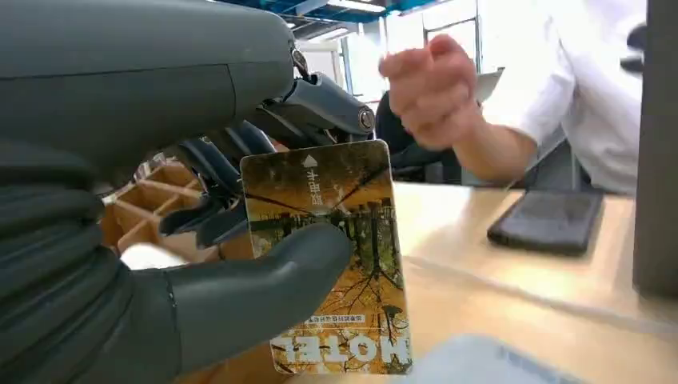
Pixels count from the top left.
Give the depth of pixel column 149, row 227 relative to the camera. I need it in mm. 234 millimetres.
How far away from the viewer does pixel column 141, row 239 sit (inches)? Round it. 9 inches.
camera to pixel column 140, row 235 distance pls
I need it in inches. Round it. 9 inches.
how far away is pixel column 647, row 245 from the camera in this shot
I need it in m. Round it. 0.22 metres.
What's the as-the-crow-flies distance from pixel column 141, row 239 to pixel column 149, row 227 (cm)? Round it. 1 centimetre.
